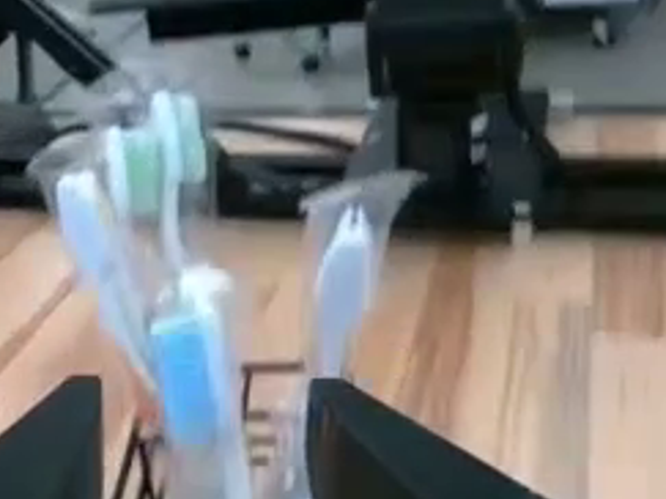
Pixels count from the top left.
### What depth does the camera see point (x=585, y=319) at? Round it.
approximately 52 centimeters

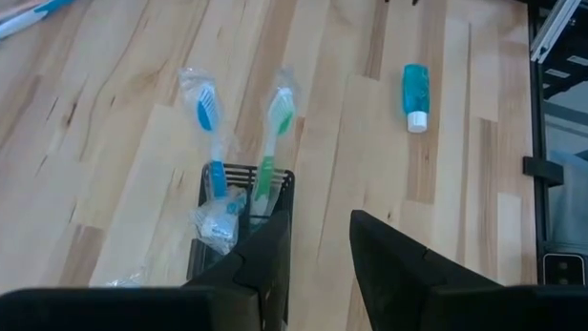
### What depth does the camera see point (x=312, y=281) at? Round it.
approximately 33 centimeters

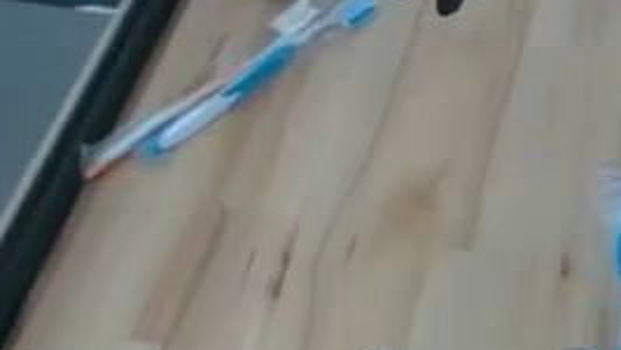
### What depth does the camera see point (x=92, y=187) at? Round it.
approximately 50 centimeters

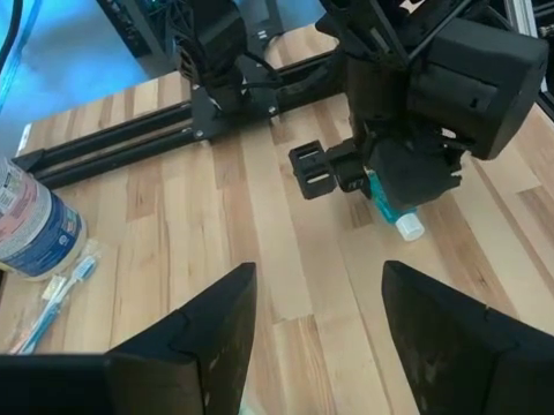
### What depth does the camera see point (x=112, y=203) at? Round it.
approximately 54 centimeters

